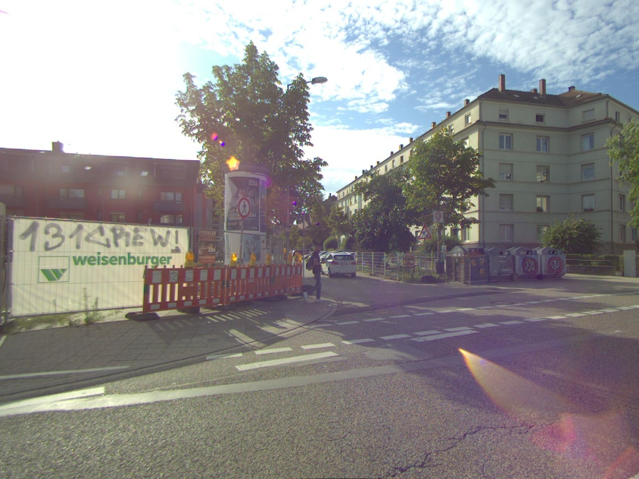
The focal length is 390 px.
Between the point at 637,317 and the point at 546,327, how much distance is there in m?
2.70

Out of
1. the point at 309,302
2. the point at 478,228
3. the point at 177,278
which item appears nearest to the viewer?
the point at 177,278

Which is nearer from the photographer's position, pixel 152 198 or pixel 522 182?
pixel 522 182

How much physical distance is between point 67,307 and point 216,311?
117 inches

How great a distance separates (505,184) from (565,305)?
3303 centimetres

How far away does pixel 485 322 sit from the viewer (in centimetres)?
747

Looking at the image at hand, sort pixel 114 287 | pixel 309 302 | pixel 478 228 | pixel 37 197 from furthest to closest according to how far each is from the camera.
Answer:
pixel 37 197 > pixel 478 228 > pixel 309 302 > pixel 114 287

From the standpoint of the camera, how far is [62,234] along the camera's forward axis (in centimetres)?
806

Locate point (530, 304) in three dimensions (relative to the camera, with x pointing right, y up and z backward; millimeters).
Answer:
(5482, -1613, -9883)

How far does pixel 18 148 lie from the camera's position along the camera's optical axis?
170 feet

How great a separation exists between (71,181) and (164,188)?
1037 centimetres

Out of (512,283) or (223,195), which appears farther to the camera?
(512,283)

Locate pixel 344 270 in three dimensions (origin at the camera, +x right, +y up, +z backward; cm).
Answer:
(159, -190, -2481)

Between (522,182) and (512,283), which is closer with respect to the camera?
(512,283)

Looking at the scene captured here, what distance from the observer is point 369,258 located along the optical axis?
27592 millimetres

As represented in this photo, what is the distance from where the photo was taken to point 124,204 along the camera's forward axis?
4973 cm

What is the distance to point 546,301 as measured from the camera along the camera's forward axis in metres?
10.2

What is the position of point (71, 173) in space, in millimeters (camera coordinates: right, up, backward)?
(-29869, 7626, -49492)

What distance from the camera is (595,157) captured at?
124 feet

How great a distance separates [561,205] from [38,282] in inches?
1771

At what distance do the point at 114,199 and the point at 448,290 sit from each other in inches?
1840

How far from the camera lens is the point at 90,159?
53034 mm

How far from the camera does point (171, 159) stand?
56.1 metres
